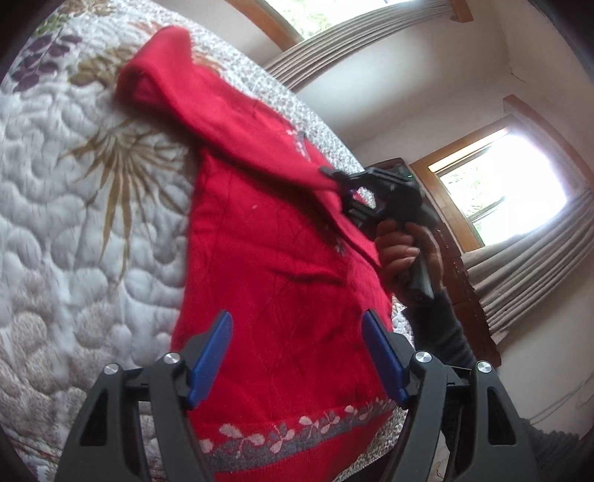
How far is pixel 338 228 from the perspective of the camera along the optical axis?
32.2 cm

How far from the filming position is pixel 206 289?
0.432 ft

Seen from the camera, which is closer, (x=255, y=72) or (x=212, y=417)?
(x=212, y=417)

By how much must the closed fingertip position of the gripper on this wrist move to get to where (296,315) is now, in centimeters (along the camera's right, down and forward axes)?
(-0.1, 2.0, 6.2)

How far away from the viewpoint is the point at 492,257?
0.99 metres

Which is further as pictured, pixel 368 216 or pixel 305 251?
pixel 368 216

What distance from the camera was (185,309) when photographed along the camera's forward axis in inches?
4.54

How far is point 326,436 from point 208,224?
216mm

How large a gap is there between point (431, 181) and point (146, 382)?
2017mm

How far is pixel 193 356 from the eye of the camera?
76mm

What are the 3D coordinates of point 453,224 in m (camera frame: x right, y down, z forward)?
(1.133, -0.206, 1.360)

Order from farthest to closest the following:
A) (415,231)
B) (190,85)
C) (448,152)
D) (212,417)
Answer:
1. (448,152)
2. (415,231)
3. (190,85)
4. (212,417)

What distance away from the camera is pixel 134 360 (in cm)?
8.7

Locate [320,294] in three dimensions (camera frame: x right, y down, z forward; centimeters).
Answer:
(2.4, 4.4, 23.2)

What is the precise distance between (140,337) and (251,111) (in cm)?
30.9

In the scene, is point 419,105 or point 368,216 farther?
point 419,105

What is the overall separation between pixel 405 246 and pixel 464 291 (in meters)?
1.22

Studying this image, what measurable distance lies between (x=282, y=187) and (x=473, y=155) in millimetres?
2179

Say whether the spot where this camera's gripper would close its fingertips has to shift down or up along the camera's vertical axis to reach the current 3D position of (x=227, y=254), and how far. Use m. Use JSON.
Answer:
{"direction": "up", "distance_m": 0.033}

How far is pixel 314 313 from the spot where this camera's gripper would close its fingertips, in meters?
0.09

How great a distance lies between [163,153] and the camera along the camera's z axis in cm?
13.3

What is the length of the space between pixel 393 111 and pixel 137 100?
241.5 cm

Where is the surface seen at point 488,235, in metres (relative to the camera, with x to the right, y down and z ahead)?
(1.423, -0.129, 1.247)

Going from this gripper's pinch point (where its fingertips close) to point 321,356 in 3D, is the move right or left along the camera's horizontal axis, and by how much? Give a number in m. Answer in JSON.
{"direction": "right", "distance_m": 0.024}

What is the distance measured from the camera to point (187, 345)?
0.08 metres

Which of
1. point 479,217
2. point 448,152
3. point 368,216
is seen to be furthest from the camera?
point 448,152

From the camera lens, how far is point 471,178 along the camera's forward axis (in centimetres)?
145.7
